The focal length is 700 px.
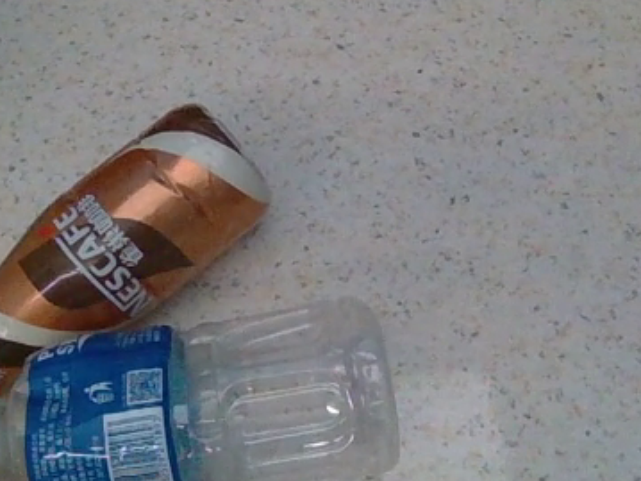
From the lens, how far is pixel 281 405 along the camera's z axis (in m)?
0.227

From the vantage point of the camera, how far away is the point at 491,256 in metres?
0.315

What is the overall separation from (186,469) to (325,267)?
11.5cm

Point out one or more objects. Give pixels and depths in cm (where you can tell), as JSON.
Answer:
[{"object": "brown bottle", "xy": [108, 251], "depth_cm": 25.5}, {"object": "clear blue-labelled bottle", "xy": [209, 417]}]

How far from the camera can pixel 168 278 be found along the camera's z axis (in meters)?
0.272

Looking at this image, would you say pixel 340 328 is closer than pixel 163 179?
Yes

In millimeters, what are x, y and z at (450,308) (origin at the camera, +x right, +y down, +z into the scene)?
(56, 29, 305)

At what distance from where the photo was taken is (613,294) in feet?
1.010

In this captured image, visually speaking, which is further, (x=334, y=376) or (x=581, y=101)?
(x=581, y=101)

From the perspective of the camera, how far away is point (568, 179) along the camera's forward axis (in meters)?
0.333

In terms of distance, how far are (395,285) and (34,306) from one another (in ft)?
0.483

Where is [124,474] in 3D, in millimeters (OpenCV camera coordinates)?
(-61, 72, 220)

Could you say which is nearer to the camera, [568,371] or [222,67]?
[568,371]

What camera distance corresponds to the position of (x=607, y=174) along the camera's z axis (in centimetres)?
33.4

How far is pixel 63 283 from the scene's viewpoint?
0.255m

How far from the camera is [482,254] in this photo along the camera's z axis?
0.316 meters

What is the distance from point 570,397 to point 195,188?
0.172 meters

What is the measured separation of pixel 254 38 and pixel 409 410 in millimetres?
207
